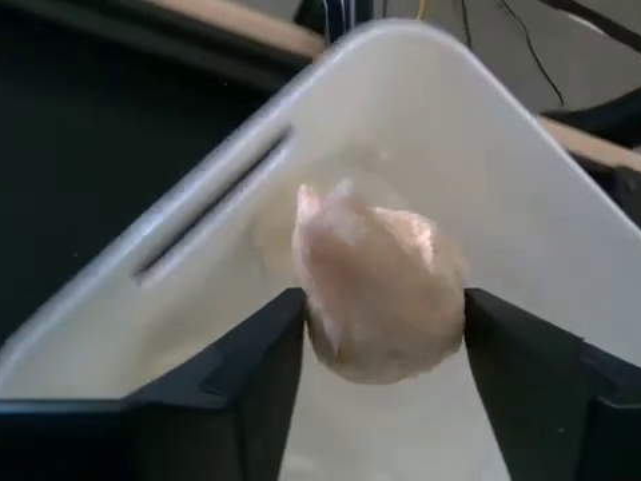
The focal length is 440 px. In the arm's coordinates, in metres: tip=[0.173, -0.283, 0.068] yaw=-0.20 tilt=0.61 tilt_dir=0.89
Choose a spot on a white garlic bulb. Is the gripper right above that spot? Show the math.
White garlic bulb: pixel (375, 286)
Going straight down, the gripper lands at: (394, 315)
Offset right in the picture ≈ -0.006 m
Offset up in the picture ≈ 0.007 m
Picture right, in the arm's axes = (cos(yaw), sin(yaw)) = (cos(-0.20), sin(-0.20)) = (0.980, -0.199)
Picture up, in the arm's axes = (-sin(yaw), cos(yaw)) = (0.199, 0.980)
Move = offset right × picture right + offset up × picture up = -0.006 × (0.980, -0.199) + 0.007 × (0.199, 0.980) = (-0.004, 0.008) m
Goal = tip + move = (0.173, -0.283) + (-0.004, 0.008) = (0.169, -0.275) m
Distance to move = √((-0.004)² + 0.008²) = 0.009 m
Lined up (within 0.02 m)? 0.009 < 0.02, so yes
